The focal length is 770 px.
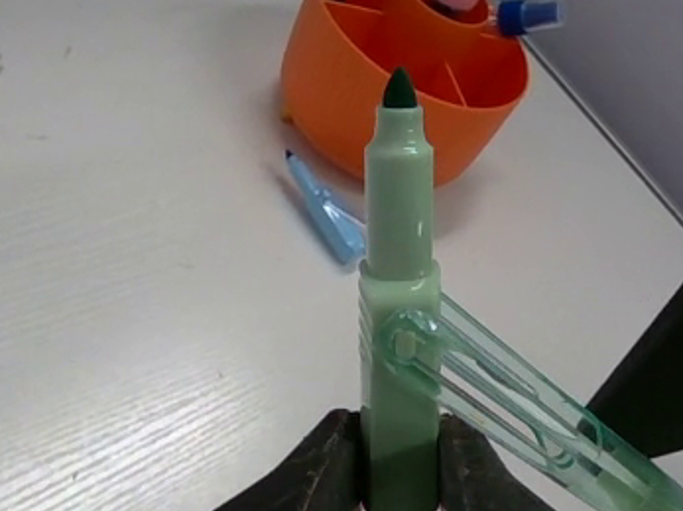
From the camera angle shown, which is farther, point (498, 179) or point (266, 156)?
point (498, 179)

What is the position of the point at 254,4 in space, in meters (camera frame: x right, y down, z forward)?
(-0.060, -0.179, 0.590)

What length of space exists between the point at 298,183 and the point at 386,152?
0.364 meters

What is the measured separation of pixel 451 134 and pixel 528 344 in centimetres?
14.3

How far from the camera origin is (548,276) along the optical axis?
21.26 inches

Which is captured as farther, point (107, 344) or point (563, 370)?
point (563, 370)

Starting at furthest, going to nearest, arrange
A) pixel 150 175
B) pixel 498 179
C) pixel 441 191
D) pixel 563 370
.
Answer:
pixel 498 179 → pixel 441 191 → pixel 563 370 → pixel 150 175

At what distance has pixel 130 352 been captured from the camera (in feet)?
1.251

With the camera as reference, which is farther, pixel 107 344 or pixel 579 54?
pixel 579 54

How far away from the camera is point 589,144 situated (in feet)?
2.194

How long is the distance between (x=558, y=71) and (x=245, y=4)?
311 mm

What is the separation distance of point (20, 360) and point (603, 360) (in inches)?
14.06

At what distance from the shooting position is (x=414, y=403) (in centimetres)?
12.3

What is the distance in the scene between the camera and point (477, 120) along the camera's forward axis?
0.463 metres

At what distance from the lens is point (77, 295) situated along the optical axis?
39.0cm

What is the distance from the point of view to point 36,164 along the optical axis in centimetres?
42.9

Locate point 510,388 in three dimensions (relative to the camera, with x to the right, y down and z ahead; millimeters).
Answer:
(28, 22, 125)

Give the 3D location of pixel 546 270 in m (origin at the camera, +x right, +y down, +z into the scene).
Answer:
(0.147, 0.010, 0.542)

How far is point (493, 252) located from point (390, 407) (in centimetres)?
42.0

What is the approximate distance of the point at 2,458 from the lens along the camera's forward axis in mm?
329

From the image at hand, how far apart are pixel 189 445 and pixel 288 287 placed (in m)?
0.113

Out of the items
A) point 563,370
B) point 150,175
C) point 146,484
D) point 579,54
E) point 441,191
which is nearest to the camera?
point 146,484

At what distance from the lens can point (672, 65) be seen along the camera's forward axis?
2.258ft
